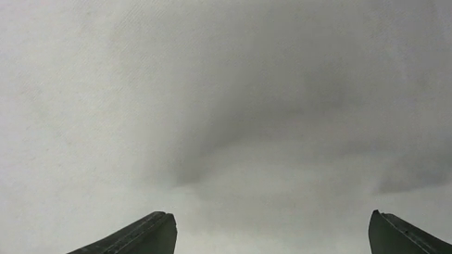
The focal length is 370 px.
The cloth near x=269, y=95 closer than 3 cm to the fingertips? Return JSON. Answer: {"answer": false}
